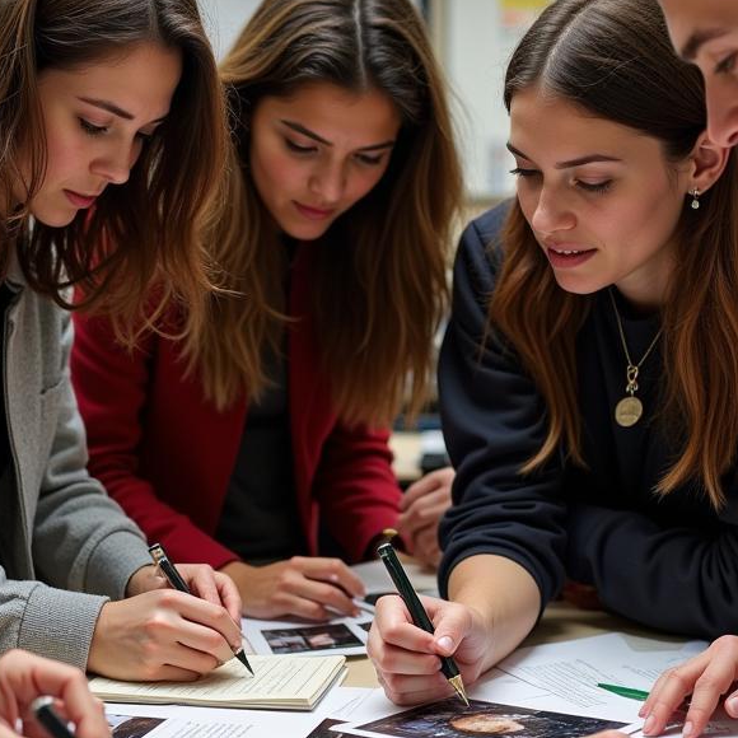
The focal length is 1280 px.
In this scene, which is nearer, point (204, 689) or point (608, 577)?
point (204, 689)

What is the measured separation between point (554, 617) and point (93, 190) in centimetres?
74

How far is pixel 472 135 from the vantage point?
5040mm

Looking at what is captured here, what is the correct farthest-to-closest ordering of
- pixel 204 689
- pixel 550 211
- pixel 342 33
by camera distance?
1. pixel 342 33
2. pixel 550 211
3. pixel 204 689

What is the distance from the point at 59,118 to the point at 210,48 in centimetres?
22

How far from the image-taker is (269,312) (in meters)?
1.82

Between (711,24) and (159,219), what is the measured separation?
772 millimetres

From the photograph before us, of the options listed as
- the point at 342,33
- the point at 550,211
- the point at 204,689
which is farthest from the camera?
the point at 342,33

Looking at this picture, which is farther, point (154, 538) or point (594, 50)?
point (154, 538)

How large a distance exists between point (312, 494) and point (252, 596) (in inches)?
19.8

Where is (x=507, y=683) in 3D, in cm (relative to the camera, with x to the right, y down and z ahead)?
(14, 31, 126)

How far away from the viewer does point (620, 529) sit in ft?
4.83

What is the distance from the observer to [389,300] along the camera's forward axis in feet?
6.30

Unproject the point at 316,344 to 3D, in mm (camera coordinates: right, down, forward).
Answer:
(-80, -37, 1931)

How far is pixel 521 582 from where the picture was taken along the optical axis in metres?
1.40

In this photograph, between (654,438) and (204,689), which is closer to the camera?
(204,689)

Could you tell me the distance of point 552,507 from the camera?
4.97 ft

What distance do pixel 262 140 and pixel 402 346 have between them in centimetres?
37

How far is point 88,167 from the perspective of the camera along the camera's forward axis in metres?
1.44

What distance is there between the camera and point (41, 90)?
1.40m

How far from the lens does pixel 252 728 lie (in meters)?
1.13

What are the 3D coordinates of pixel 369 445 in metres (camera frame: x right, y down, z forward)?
(0.00, 0.12, 2.04)

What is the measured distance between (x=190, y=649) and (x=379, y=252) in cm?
85
